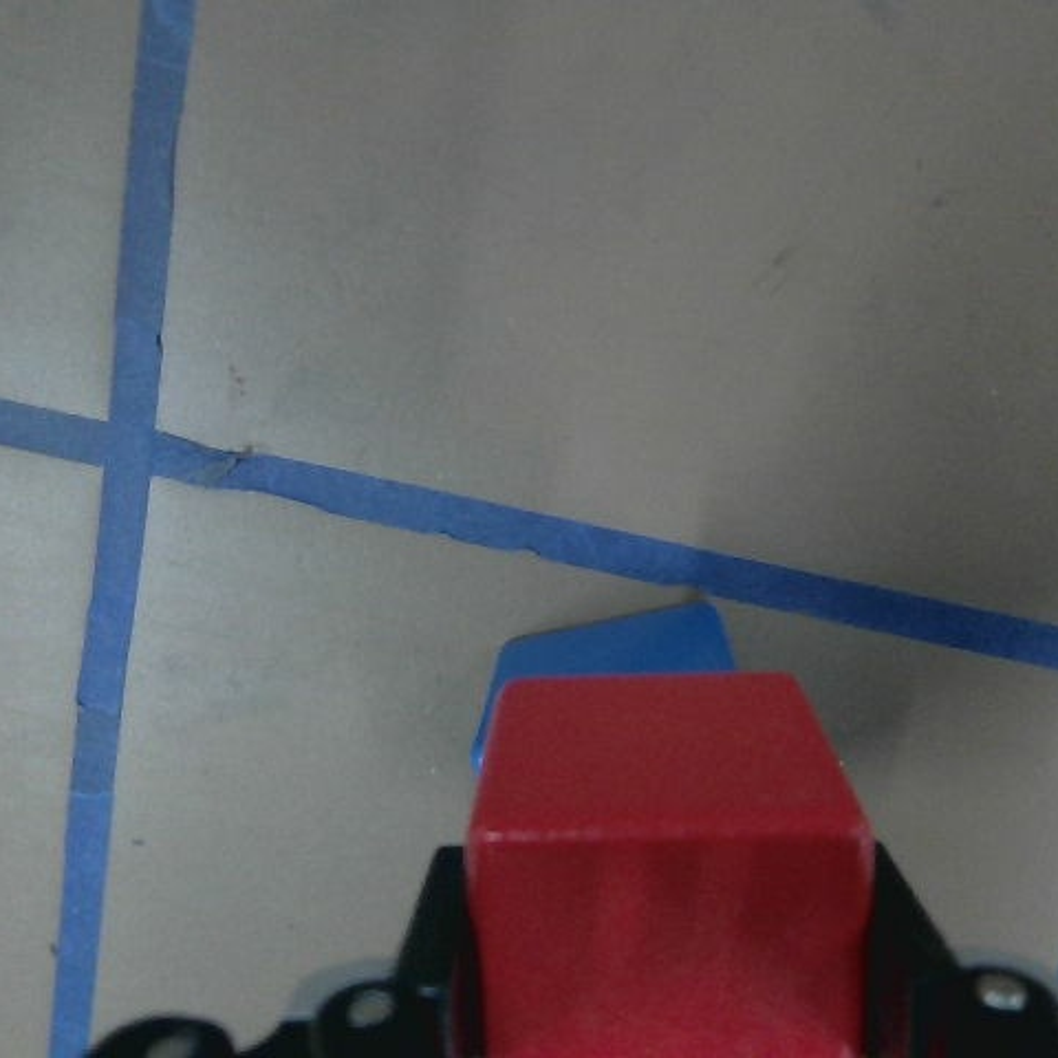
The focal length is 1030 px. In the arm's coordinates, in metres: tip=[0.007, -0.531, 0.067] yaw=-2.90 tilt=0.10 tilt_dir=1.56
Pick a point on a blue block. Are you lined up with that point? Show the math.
Blue block: pixel (679, 638)
Spot straight below the gripper: (655, 898)
Offset right in the picture ~ 0.008 m
Offset up in the picture ~ 0.026 m
Picture right, in the arm's axes = (cos(yaw), sin(yaw)) = (cos(-2.90), sin(-2.90)) = (-0.971, -0.239)
Picture up, in the arm's axes = (-sin(yaw), cos(yaw)) = (0.239, -0.971)
Move = offset right * picture right + offset up * picture up = 0.008 * (-0.971, -0.239) + 0.026 * (0.239, -0.971) = (-0.002, -0.027) m
Target = tip + move = (0.007, -0.531) + (-0.002, -0.027) = (0.005, -0.558) m
Length of the move = sqrt((-0.002)**2 + (-0.027)**2) = 0.027 m
Lined up (within 0.02 m)? 0.027 >= 0.02, so no
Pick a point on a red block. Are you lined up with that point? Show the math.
Red block: pixel (671, 847)
Spot straight below the gripper: (655, 898)
Offset right in the picture ~ 0.001 m
Offset up in the picture ~ 0.025 m
Picture right, in the arm's axes = (cos(yaw), sin(yaw)) = (cos(-2.90), sin(-2.90)) = (-0.971, -0.239)
Picture up, in the arm's axes = (-sin(yaw), cos(yaw)) = (0.239, -0.971)
Move = offset right * picture right + offset up * picture up = 0.001 * (-0.971, -0.239) + 0.025 * (0.239, -0.971) = (0.005, -0.025) m
Target = tip + move = (0.007, -0.531) + (0.005, -0.025) = (0.012, -0.556) m
Length of the move = sqrt(0.005**2 + (-0.025)**2) = 0.025 m
Lined up (within 0.02 m)? 0.025 >= 0.02, so no
